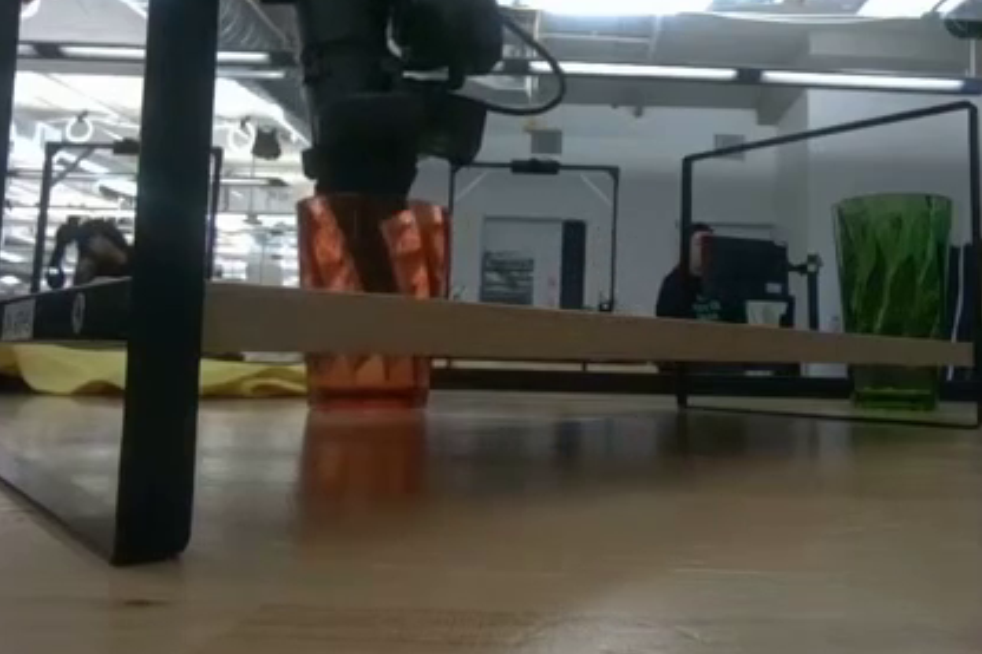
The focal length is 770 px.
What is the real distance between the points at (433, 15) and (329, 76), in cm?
8.1
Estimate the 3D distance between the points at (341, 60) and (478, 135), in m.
0.094
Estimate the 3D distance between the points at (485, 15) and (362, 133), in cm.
15.8
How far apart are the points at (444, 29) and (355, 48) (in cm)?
6.3
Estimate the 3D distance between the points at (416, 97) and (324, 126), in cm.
5.1
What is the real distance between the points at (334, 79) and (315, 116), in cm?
8.2
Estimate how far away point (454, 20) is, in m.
0.511
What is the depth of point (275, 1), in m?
0.504
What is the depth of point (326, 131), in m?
0.400
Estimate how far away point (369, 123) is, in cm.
40.8
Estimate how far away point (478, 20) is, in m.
0.518
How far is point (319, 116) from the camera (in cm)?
40.1
